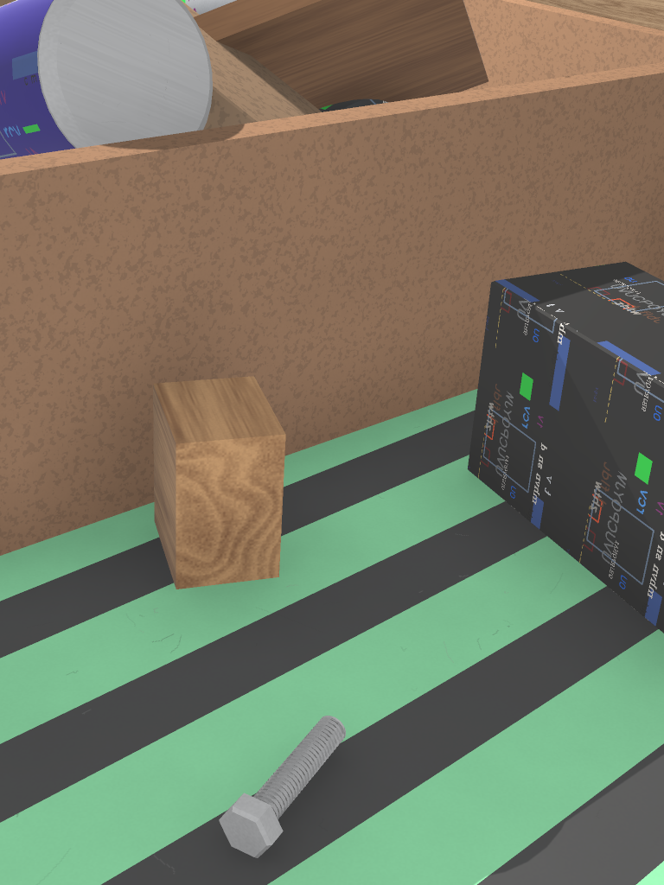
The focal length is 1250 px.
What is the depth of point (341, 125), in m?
0.412
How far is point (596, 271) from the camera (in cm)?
43.4
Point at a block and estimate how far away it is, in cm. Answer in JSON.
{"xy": [218, 480], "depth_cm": 36.7}
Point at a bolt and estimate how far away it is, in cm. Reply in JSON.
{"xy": [279, 791], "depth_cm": 29.5}
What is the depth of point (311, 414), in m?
0.459
